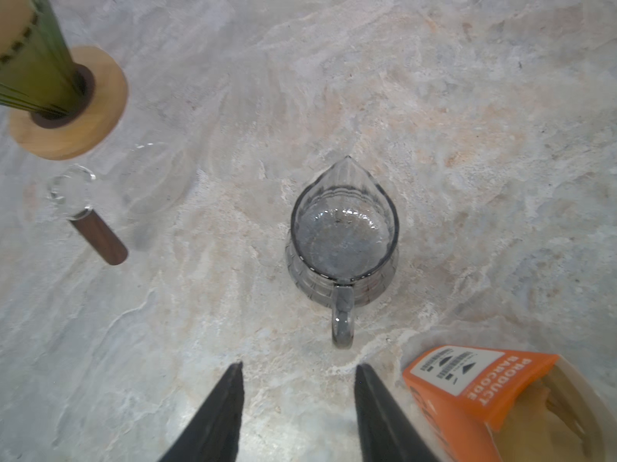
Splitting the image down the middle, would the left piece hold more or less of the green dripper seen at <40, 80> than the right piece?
More.
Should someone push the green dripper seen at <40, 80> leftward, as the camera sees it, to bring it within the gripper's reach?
No.
